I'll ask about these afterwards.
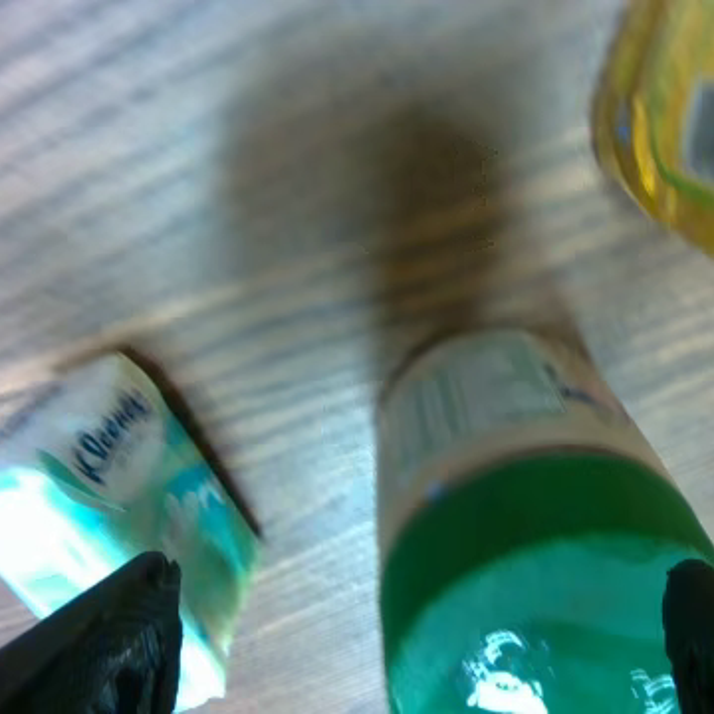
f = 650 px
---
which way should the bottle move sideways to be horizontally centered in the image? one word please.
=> left
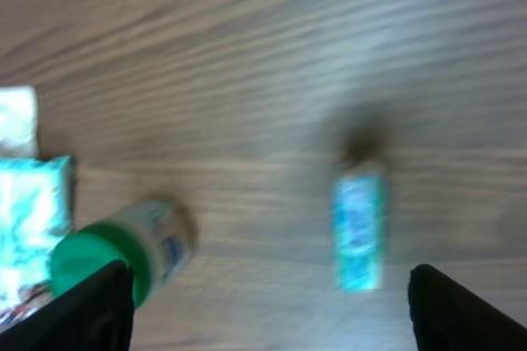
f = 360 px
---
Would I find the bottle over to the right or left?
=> left
